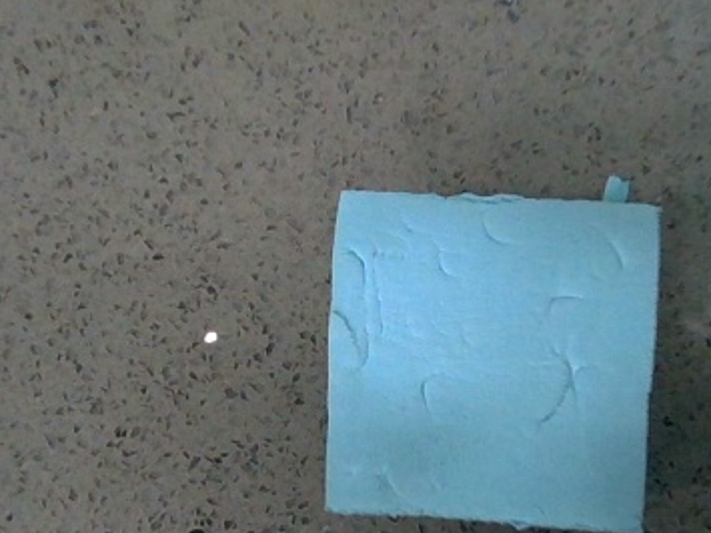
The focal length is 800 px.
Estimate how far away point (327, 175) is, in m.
0.21
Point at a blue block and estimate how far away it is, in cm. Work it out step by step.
Pixel: (493, 329)
Edge pixels: (481, 520), (499, 196)
Apparent size = √((499 − 481)² + (520 − 196)²) = 324 px
Actual size ≈ 5.8 cm
Depth = focal length × actual size / apparent size = 800 × 5.8 / 324 = 14.3 cm
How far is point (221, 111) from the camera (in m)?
0.21
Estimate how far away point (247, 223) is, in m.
0.21
